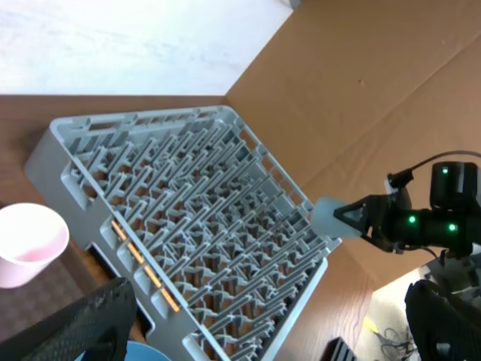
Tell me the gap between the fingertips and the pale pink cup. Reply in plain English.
From the end effector fingertips to the pale pink cup it is 41.3 cm.
